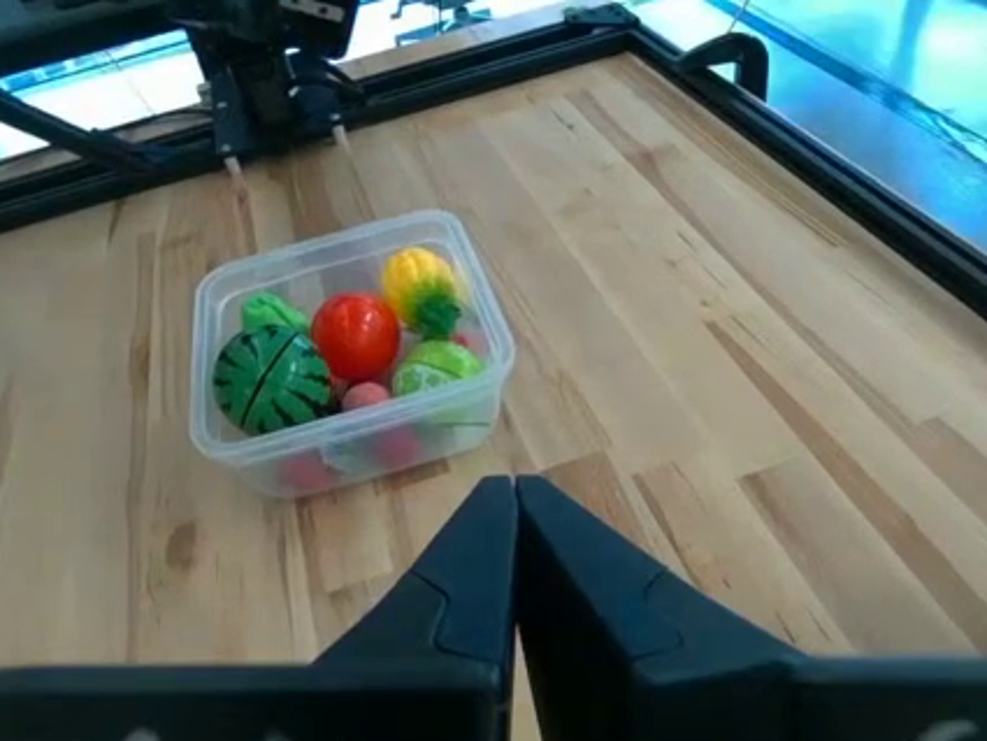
**Question:** Find the true width of the green striped melon ball located at (272, 375). (Unit: inches) Number only.
**Answer:** 2.3

**Question:** From the green striped melon ball located at (272, 375), how far is the red tomato located at (354, 328), in inches? Number only.
**Answer:** 2.7

**Question:** For this image, determine the depth of the green striped melon ball located at (272, 375). (Unit: inches) Number only.
**Answer:** 15.1

**Question:** distance from camera to the red tomato located at (354, 328), in inches? Number only.
**Answer:** 17.2

